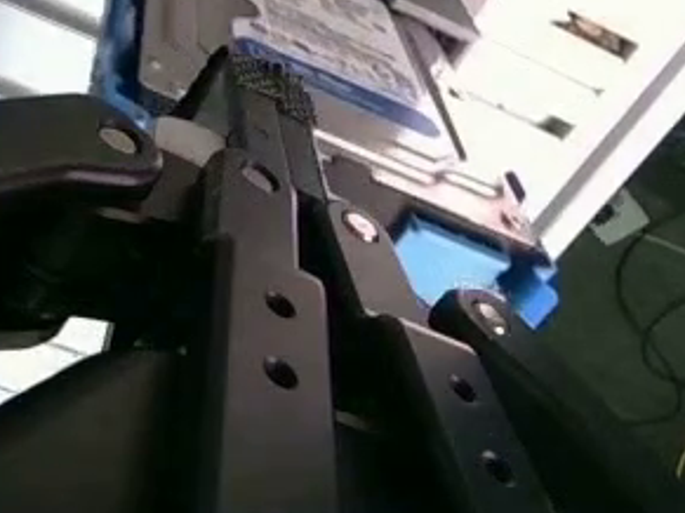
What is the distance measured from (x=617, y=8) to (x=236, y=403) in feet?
1.08

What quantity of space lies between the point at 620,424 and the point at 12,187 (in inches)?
2.86

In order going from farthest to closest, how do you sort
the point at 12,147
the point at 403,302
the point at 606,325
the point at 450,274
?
the point at 606,325, the point at 450,274, the point at 403,302, the point at 12,147

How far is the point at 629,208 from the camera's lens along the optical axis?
4.870 ft

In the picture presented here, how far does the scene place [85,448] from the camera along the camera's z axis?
75 millimetres

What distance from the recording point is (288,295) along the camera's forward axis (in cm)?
9.7

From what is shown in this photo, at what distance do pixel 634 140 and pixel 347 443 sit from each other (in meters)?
0.34

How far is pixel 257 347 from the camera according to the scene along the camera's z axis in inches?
3.39

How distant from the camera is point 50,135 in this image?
0.330 feet

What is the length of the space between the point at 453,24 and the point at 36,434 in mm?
260

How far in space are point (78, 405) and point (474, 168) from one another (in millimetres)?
173

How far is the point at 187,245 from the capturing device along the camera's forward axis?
10.8cm

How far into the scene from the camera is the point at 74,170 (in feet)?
0.32

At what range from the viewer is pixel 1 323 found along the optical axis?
102mm

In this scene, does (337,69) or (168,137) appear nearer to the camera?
(168,137)

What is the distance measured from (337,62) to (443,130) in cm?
3.2

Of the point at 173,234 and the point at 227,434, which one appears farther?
the point at 173,234

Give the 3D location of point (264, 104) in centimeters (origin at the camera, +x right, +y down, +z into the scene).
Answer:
(-1.2, -2.4, 14.8)

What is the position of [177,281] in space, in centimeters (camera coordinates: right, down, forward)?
(-1.9, 0.3, 10.6)

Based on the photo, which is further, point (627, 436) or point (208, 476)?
point (627, 436)

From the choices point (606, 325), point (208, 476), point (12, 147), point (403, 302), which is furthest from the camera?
point (606, 325)

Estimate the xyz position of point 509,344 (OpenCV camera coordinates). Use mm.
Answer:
(19, 10, 116)

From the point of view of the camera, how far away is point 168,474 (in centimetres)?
7.6
